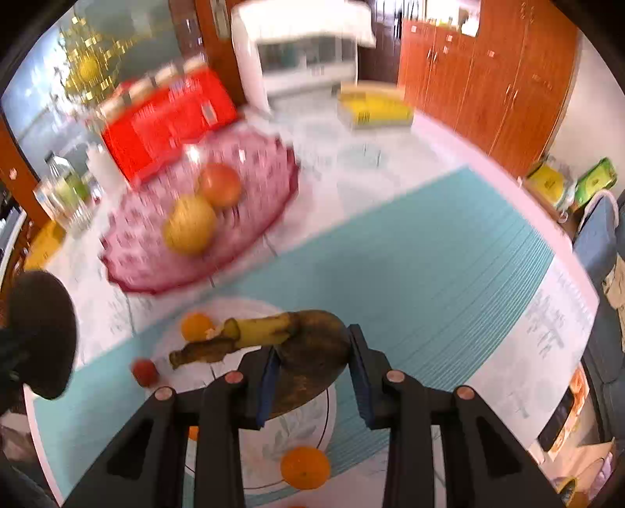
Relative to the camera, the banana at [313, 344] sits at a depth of 90 mm.
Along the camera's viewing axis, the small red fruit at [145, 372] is 182 mm out.
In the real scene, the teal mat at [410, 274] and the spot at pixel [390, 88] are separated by 396 mm, point to point.
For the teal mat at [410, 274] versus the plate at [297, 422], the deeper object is the teal mat.
